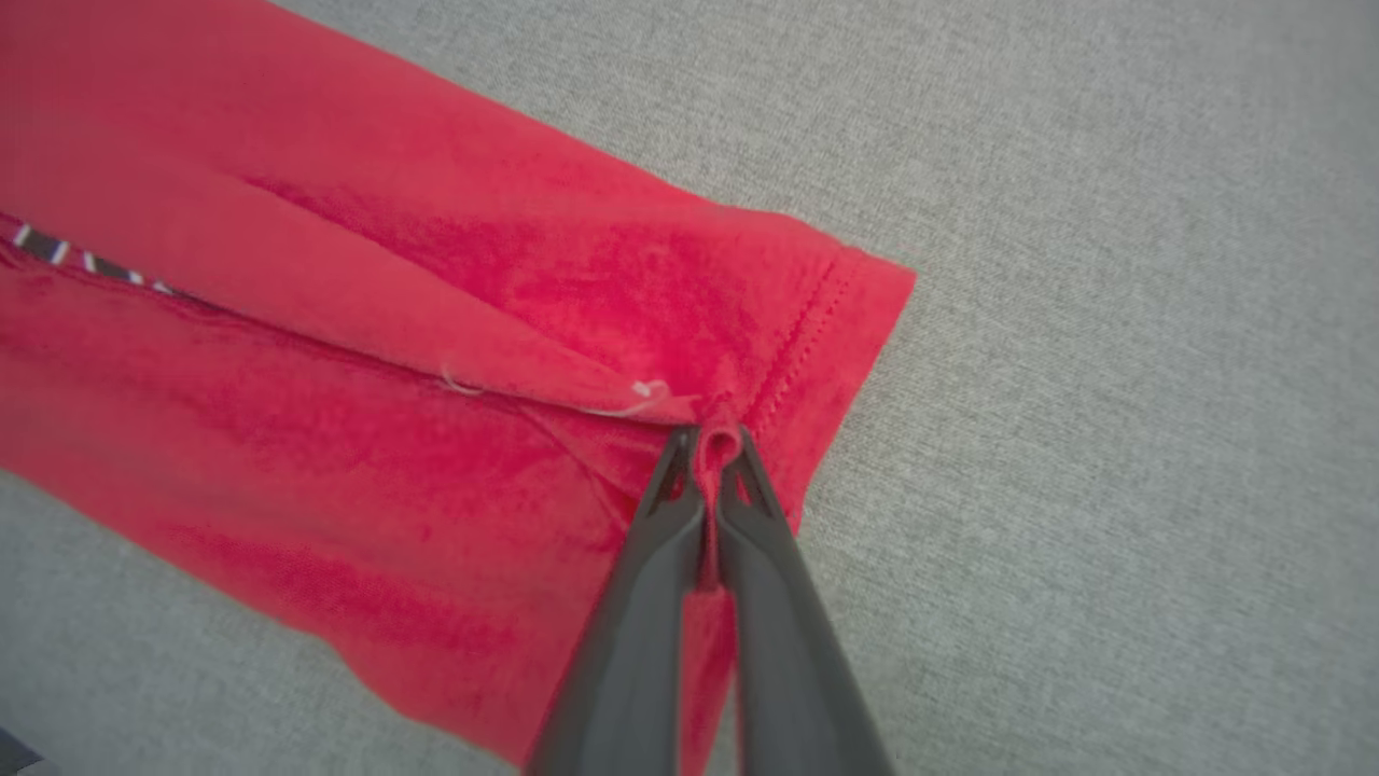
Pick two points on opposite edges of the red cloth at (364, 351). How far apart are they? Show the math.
Actual size: about 13.7 cm
Endpoints: (252, 606), (477, 96)
Size in pixels = sqrt((477 - 252)^2 + (606 - 96)^2) = 557 px
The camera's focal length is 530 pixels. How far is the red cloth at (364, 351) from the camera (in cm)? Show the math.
Depth = focal length * actual size / size in pixels = 530 * 13.7 / 557 = 13.0 cm
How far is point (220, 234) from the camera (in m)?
0.125
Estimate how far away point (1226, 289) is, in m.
0.144
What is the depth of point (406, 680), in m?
0.117
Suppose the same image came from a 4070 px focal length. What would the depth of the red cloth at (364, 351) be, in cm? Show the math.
Depth = focal length * actual size / size in pixels = 4070 * 13.7 / 557 = 100.1 cm
